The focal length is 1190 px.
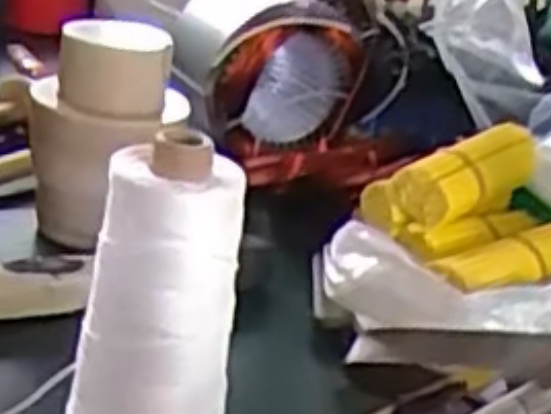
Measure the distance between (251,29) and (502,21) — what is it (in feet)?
1.03

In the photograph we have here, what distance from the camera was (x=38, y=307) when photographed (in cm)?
74.9

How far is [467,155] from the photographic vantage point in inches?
33.97

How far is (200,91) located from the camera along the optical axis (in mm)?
1029

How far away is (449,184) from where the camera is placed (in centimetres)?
84.6

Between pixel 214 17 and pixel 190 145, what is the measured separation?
58.3 cm

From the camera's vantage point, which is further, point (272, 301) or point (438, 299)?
point (272, 301)

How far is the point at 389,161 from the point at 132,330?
0.40 m

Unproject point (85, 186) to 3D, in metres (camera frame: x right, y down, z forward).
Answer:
(-0.136, -0.015, 0.839)

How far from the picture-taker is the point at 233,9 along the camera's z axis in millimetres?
1140

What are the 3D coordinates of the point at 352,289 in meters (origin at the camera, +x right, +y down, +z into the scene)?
(0.049, 0.053, 0.771)

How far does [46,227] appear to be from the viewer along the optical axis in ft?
2.90

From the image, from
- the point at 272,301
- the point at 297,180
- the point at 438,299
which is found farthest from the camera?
the point at 297,180

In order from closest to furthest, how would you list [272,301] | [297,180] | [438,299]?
[438,299], [272,301], [297,180]

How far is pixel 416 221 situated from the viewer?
851 millimetres

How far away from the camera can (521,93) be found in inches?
38.90

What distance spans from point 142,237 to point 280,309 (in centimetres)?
27.0

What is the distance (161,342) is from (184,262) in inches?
1.64

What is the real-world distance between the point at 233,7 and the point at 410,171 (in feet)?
1.15

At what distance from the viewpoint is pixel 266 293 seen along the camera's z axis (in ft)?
2.73

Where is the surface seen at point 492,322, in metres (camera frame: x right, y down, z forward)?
(0.127, 0.068, 0.708)
